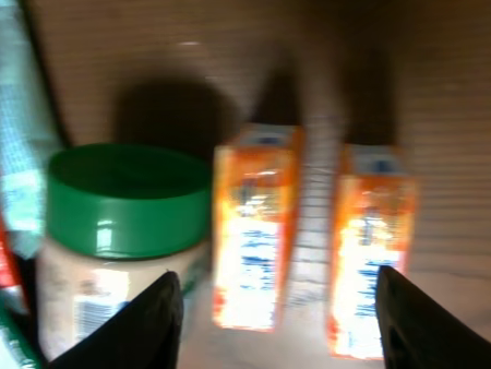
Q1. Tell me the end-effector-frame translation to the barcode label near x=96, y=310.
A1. 0.063 metres to the left, 0.028 metres down, 0.022 metres forward

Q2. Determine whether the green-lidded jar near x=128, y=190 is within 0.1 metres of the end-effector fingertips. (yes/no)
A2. yes

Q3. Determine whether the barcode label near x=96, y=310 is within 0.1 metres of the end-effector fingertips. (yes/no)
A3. yes

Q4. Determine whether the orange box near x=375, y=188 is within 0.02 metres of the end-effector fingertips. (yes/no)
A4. no

